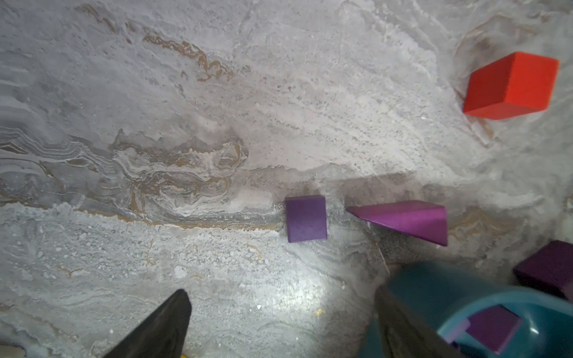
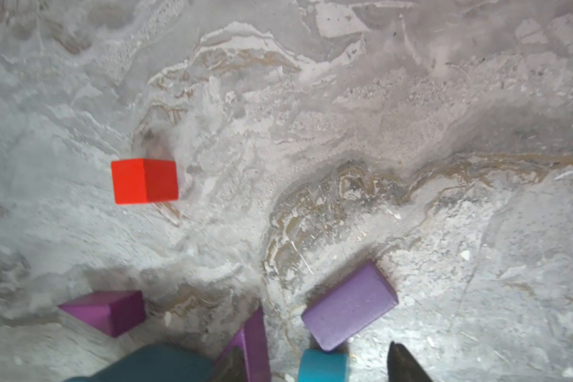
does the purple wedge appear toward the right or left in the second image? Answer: left
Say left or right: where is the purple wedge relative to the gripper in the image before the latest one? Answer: right
